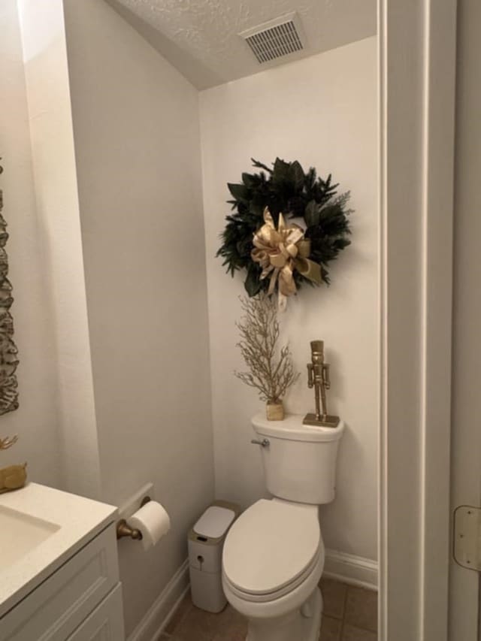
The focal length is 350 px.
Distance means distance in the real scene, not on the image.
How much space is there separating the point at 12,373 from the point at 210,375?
1.01 meters

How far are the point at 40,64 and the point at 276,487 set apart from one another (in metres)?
1.90

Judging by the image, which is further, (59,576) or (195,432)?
(195,432)

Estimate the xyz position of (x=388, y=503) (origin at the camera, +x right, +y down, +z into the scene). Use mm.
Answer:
(232, 286, 541)

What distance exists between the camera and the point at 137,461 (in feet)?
4.51

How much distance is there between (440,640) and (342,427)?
1.07m

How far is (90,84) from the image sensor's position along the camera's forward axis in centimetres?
118

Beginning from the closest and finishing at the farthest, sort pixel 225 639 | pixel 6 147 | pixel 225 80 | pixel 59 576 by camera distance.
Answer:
pixel 59 576 < pixel 6 147 < pixel 225 639 < pixel 225 80

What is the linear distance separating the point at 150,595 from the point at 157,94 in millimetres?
2141

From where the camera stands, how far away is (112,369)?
49.8 inches

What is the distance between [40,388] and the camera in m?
1.21

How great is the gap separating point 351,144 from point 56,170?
3.97 feet

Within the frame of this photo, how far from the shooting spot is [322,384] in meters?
1.61

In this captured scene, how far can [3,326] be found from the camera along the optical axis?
1.08m

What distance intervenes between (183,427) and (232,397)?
1.11 feet

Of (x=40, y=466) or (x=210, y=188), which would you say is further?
(x=210, y=188)

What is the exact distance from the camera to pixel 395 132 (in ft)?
1.56

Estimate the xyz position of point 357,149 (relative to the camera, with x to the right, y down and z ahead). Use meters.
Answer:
(0.52, -0.76, 1.54)

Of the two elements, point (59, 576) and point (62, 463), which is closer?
point (59, 576)

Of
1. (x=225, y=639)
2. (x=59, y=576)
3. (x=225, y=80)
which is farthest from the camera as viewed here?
(x=225, y=80)

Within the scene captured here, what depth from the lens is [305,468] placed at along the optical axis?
1572 millimetres

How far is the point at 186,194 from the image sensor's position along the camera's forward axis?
1711mm

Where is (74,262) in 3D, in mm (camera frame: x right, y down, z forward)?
(-560, -195, 1163)
